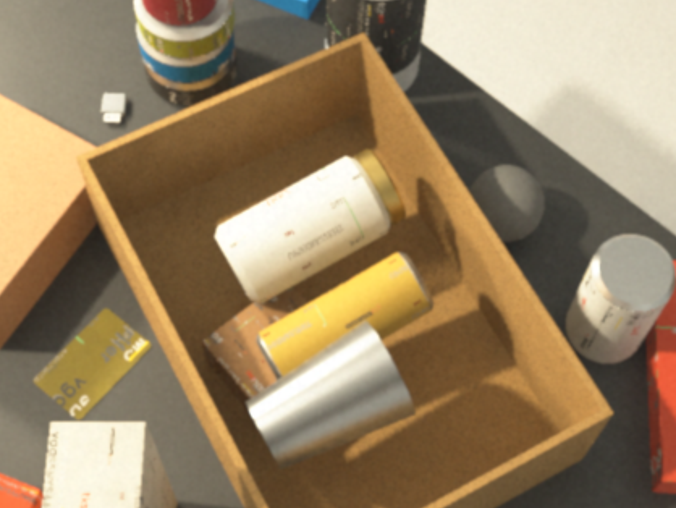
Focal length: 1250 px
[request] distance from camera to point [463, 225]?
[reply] 101.4cm
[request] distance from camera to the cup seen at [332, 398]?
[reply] 88.5cm
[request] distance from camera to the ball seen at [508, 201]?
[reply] 104.8cm
